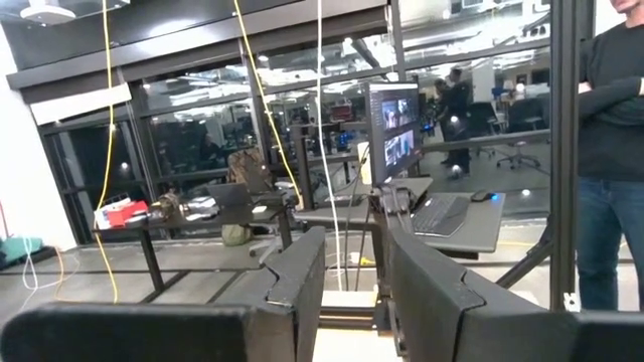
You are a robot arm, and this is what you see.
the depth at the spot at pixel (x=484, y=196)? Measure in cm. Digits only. 146.4
